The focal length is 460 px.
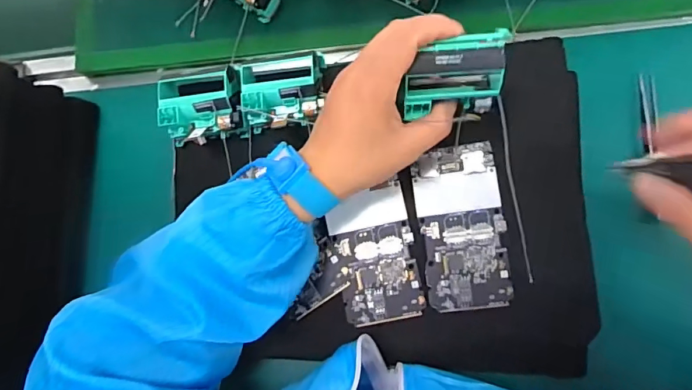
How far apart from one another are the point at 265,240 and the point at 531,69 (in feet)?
0.852

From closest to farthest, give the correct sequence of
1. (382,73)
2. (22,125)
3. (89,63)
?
(382,73)
(22,125)
(89,63)

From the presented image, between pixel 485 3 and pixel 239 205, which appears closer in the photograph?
pixel 239 205

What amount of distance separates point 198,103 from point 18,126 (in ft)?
0.446

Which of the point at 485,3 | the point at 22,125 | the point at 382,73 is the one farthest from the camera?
the point at 485,3

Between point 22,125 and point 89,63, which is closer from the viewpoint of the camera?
point 22,125

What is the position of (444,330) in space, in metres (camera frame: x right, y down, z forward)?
(0.078, 0.107, 0.360)

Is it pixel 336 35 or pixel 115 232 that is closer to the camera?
pixel 336 35

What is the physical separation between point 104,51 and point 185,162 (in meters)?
0.155

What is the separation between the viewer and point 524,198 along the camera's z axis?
359 mm

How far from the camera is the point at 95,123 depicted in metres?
0.447

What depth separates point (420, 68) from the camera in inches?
11.19

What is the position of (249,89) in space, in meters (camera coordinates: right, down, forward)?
(-0.079, -0.087, 0.373)

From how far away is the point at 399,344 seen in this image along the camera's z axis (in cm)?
36.2

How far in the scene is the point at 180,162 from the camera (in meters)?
0.414

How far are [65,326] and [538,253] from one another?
332 mm

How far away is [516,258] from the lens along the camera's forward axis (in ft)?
1.174

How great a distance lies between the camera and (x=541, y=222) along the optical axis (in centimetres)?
35.4

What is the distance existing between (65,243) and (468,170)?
360 mm

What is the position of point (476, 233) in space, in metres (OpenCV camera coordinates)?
(0.105, 0.031, 0.365)

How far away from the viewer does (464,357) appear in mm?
354

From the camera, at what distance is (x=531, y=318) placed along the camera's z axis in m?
0.350

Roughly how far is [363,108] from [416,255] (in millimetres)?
141
